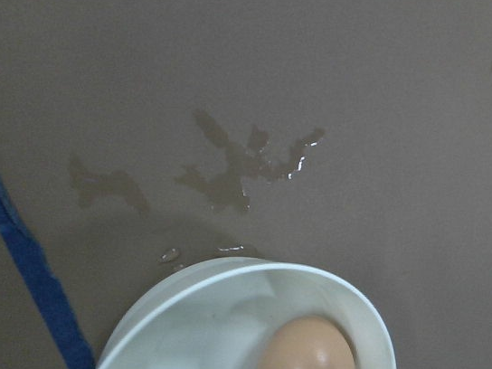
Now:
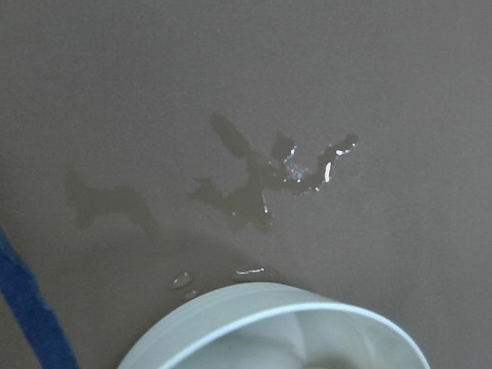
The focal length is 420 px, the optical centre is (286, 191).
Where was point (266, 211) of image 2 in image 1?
[244, 195]
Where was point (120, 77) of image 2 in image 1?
[116, 78]
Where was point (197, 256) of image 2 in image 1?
[184, 234]
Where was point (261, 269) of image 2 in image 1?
[241, 247]
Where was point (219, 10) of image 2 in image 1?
[200, 21]
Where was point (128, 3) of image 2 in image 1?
[123, 16]
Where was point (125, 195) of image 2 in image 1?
[120, 179]
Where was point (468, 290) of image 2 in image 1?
[432, 270]
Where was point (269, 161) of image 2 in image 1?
[246, 151]
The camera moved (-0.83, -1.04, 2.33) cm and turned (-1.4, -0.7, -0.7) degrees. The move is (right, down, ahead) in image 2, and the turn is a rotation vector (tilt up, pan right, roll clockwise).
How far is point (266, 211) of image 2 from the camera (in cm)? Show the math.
Match in image 1: (244, 195)
Lens distortion: small
With the camera's turn undone = (244, 195) rotated by (1.4, 0.7, 0.7) degrees = (249, 184)
Parallax in y = 184 - 211 = -27 px
Pixels from centre = 184 - 191 = -7 px
Depth = (focal length * move down - pixels from centre * move ahead) / parallax = (420 * (-1.04) - (-7) * 2.33) / (-27) = (-436.8 - (-16.31)) / (-27) = -420.49 / (-27) = 15.6 cm
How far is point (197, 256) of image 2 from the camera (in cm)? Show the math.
Match in image 1: (184, 234)
Lens distortion: small
With the camera's turn undone = (184, 234) rotated by (1.4, 0.7, 0.7) degrees = (189, 222)
Parallax in y = 222 - 256 = -34 px
Pixels from centre = 222 - 191 = 31 px
Depth = (focal length * move down - pixels from centre * move ahead) / parallax = (420 * (-1.04) - 31 * 2.33) / (-34) = (-436.8 - 72.23) / (-34) = -509.03 / (-34) = 15.0 cm
